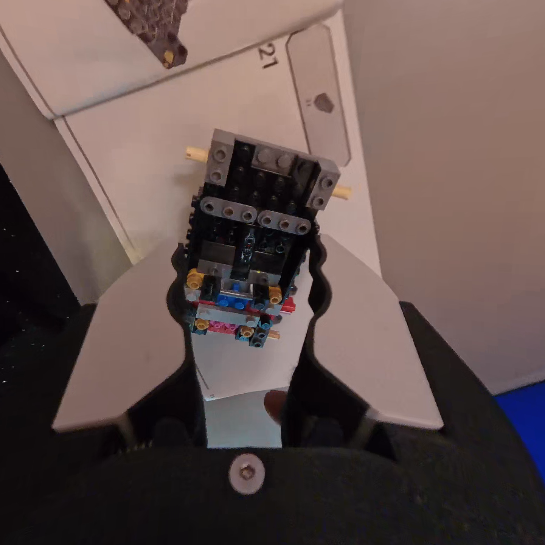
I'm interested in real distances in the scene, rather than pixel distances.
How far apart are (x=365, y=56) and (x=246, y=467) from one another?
142mm

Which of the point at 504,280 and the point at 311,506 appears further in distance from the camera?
the point at 504,280

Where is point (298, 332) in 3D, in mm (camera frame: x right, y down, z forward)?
(15, 36, 187)

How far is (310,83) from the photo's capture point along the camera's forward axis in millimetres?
124

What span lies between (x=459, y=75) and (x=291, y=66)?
67 millimetres

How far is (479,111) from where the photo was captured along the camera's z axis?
5.14 inches

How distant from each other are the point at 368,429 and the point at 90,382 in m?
0.061

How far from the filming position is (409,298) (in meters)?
0.175

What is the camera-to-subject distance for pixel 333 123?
0.131 meters

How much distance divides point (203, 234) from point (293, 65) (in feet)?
0.258

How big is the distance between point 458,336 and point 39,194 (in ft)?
0.799

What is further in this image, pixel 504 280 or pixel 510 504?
pixel 504 280

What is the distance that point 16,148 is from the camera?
5.32 inches

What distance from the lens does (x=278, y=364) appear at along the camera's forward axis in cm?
20.1

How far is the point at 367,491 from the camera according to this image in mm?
50

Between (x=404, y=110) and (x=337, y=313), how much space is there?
97 millimetres

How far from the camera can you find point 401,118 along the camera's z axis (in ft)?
0.431

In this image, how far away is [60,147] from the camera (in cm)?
13.5

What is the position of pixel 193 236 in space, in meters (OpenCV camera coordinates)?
(-0.035, -0.016, 0.132)

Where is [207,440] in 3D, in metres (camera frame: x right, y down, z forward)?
(-0.052, 0.131, 0.239)
